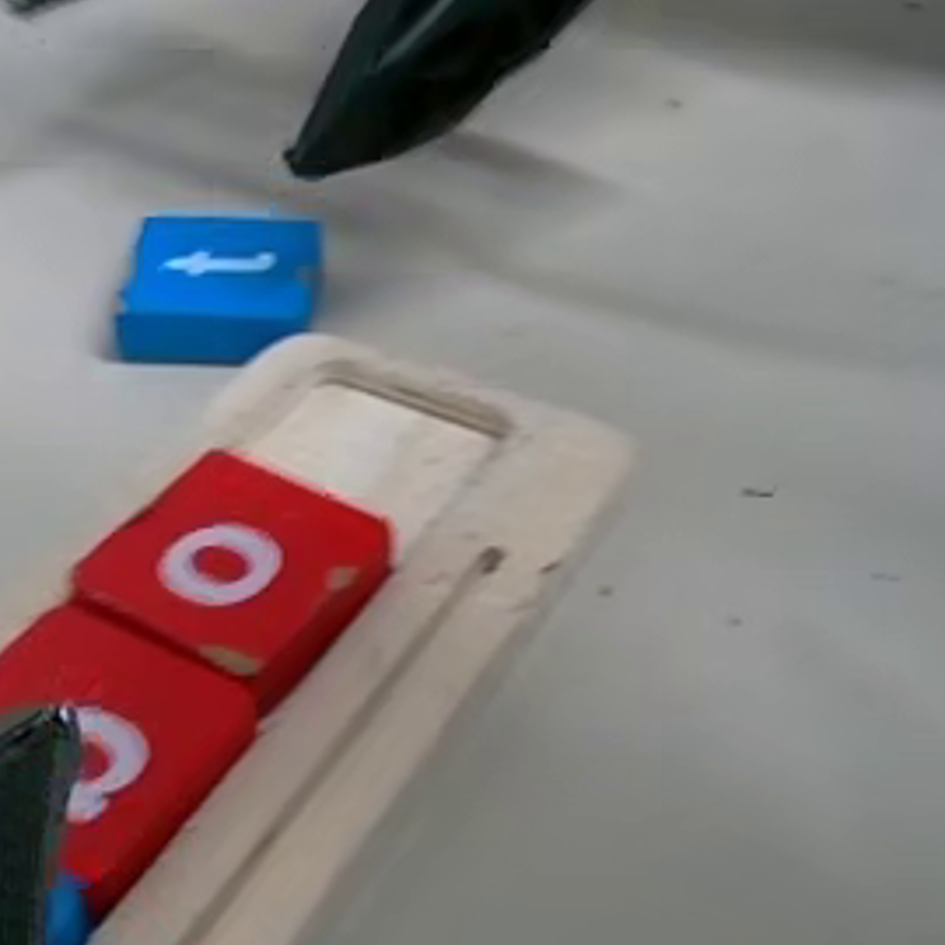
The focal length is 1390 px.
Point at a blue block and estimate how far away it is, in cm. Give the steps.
Pixel: (222, 288)
Endpoints: (127, 290), (320, 290)
Apparent span = 320 − 127 = 193 px
Real span ≈ 3.0 cm
Depth = focal length × real span / apparent span = 1390 × 3.0 / 193 = 21.6 cm
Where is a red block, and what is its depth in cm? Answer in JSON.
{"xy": [246, 568], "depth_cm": 17.2}
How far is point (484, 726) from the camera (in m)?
0.166
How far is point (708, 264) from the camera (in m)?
0.236
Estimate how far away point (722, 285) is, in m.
0.232
